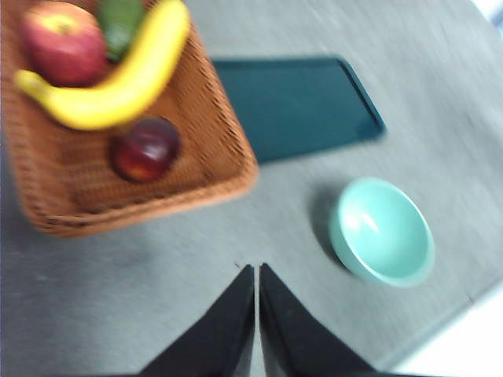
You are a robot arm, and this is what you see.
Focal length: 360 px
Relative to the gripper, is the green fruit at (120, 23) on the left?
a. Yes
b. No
a. Yes
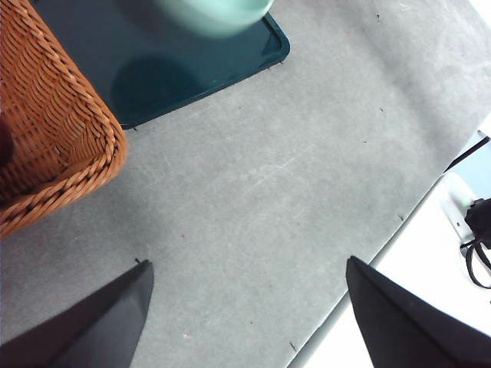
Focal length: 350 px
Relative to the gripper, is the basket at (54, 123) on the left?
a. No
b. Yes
b. Yes
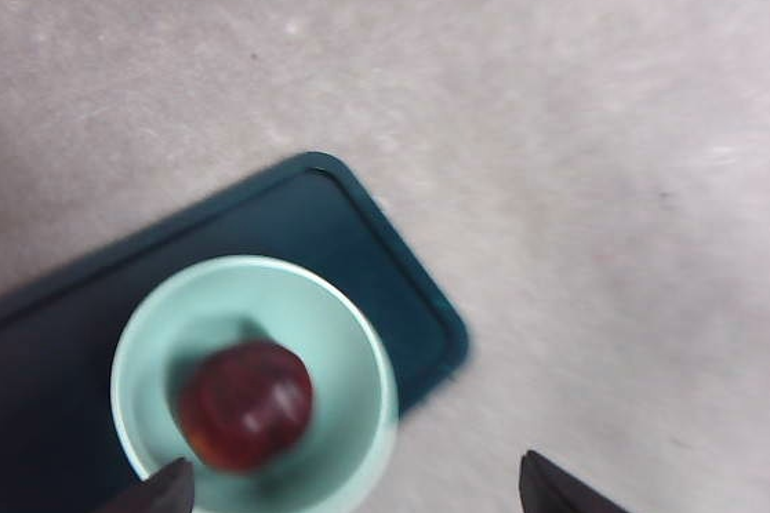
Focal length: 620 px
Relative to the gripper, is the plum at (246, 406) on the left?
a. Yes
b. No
a. Yes
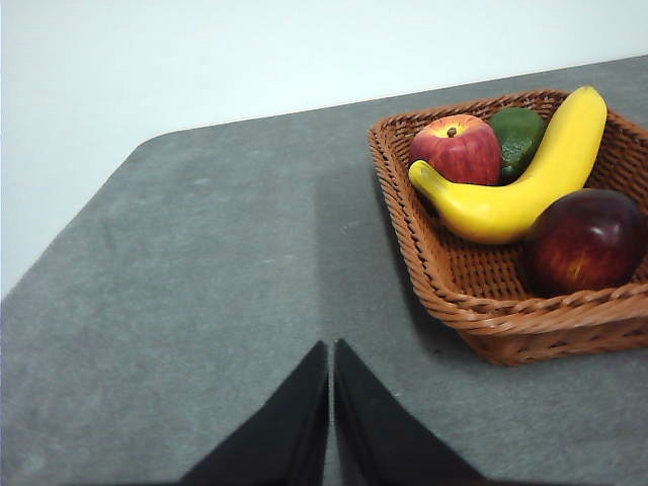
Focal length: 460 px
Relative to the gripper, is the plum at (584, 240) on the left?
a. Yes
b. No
b. No
